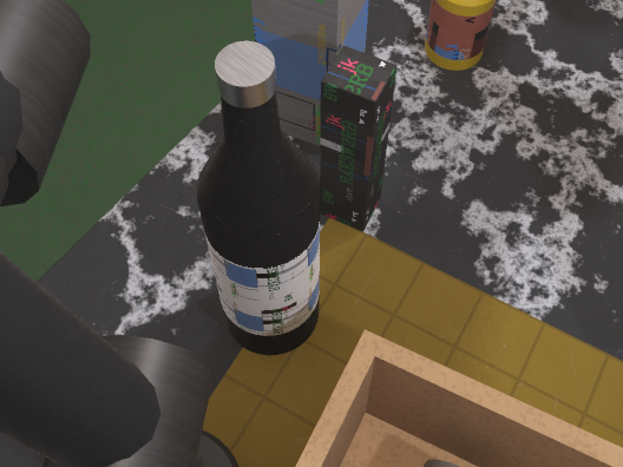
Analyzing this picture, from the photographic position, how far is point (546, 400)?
63.4 centimetres

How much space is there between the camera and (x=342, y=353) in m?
0.65

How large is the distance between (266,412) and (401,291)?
14.7 cm

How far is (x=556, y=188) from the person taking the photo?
28.74 inches

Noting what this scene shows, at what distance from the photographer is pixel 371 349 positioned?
1.732 ft

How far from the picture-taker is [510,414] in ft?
1.66

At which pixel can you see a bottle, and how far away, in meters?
[461, 7], 0.724 meters

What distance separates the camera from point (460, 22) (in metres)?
0.74

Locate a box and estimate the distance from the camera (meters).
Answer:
(309, 4), 0.601 meters

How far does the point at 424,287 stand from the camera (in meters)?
0.68

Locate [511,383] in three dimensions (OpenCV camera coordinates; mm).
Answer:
(156, 117, 641)

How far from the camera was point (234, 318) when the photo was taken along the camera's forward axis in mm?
615

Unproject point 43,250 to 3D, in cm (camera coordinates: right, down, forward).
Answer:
(-50.7, 3.2, 159.0)
